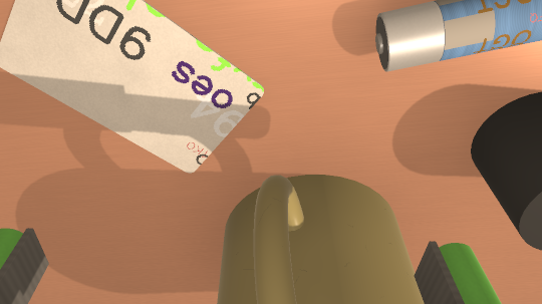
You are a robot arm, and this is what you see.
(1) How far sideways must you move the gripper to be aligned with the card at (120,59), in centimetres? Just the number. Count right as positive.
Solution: -4.3
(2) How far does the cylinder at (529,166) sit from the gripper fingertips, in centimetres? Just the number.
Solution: 10.2
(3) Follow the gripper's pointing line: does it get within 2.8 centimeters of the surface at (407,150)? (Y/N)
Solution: N
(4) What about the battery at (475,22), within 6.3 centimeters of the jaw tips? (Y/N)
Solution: N
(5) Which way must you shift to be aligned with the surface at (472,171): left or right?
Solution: right
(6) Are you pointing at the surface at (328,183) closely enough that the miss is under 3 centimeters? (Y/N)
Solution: N
